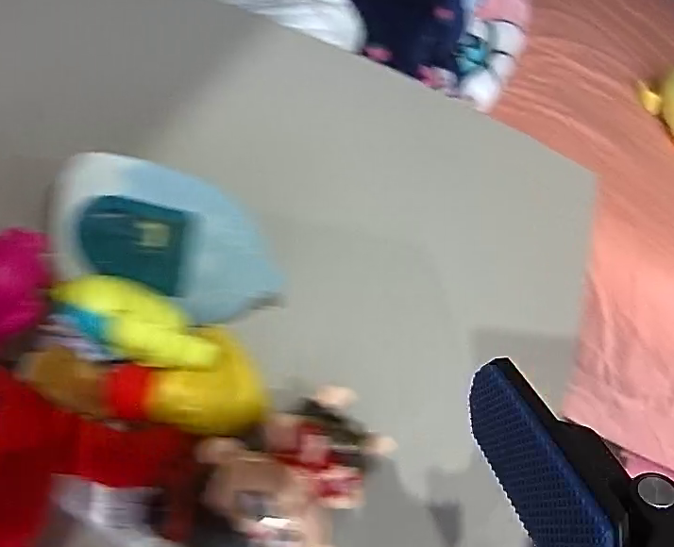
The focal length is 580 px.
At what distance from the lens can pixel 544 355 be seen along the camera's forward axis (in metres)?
0.30

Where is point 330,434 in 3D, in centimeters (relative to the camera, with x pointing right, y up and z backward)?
(-0.1, -6.1, -21.7)

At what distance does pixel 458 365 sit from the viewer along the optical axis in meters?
0.29

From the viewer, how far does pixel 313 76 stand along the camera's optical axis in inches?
14.92

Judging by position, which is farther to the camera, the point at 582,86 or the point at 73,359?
the point at 582,86

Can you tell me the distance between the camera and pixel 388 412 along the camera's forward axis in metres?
0.26

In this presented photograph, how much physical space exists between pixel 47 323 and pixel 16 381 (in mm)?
52

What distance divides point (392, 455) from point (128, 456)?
122 millimetres

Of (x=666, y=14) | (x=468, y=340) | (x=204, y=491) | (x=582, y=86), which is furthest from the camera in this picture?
(x=666, y=14)

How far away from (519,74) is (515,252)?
27.55 inches

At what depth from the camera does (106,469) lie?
0.17 m

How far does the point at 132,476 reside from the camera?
0.569 ft

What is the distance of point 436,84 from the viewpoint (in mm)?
596

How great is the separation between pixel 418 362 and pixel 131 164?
6.38 inches

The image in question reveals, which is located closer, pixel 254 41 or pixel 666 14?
pixel 254 41

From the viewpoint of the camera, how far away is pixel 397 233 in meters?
0.32

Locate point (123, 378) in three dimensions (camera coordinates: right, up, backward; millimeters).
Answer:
(-79, -41, -207)

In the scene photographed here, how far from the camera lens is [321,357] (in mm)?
269

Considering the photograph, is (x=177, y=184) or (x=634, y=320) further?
(x=634, y=320)

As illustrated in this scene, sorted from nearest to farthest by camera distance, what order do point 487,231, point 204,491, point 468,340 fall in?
1. point 204,491
2. point 468,340
3. point 487,231

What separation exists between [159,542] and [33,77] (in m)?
0.29

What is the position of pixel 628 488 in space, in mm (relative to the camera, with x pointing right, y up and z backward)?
(44, -32, -75)

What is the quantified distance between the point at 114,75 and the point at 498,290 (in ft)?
0.88
